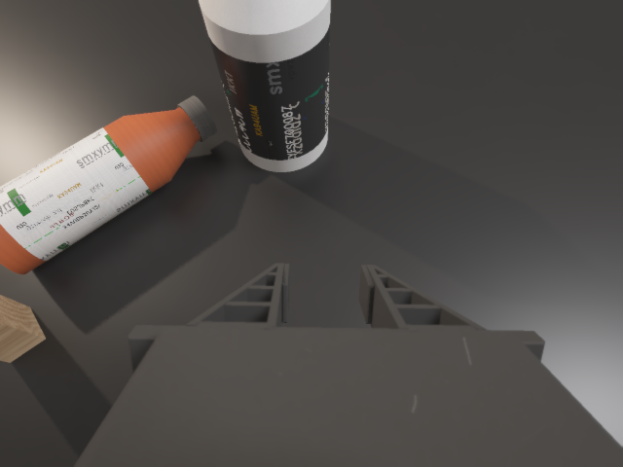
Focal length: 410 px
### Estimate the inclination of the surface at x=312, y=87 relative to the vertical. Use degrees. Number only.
0

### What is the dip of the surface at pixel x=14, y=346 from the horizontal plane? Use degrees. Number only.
90

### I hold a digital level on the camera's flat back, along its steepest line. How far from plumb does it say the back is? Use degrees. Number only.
64

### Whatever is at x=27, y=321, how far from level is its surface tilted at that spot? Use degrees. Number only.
90

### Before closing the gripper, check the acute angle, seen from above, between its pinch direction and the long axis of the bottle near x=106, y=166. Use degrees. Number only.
40

